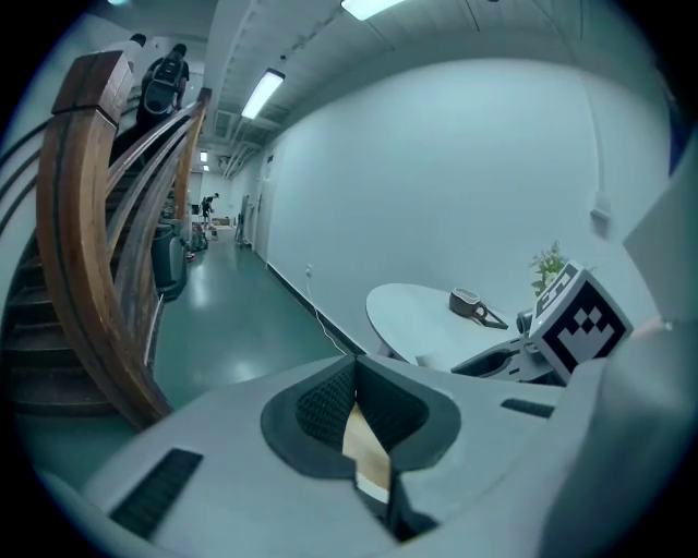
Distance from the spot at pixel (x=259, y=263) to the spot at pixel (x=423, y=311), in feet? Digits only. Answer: 9
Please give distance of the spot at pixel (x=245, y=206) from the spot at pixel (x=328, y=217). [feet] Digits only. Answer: 9
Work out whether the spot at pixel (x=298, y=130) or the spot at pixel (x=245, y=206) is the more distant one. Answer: spot at pixel (x=245, y=206)
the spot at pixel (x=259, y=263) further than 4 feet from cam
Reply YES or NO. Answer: YES
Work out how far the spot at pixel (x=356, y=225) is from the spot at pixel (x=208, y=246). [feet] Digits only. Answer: 11
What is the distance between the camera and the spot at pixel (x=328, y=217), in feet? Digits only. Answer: 4
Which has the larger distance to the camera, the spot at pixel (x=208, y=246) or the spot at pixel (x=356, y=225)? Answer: spot at pixel (x=208, y=246)
